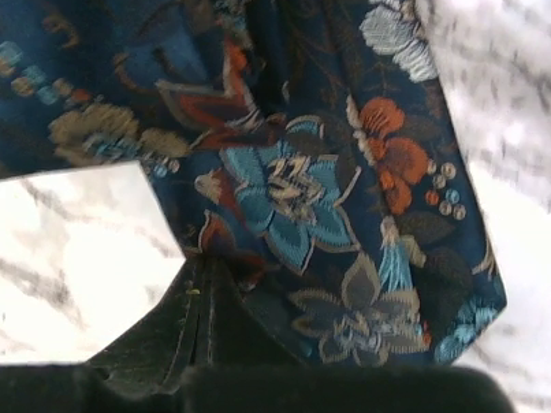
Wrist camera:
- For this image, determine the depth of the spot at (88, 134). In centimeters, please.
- 8.4 cm
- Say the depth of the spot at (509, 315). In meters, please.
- 0.143 m
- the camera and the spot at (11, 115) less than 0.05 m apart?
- no
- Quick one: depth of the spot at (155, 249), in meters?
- 0.158 m
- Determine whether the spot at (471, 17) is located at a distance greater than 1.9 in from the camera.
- yes
